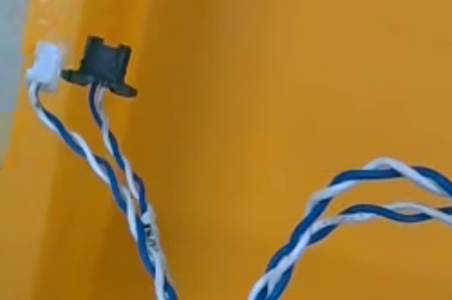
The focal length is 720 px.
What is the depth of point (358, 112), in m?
0.254
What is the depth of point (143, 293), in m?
0.271
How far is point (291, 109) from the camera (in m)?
0.255
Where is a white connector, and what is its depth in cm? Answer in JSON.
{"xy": [47, 64], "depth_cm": 18.8}
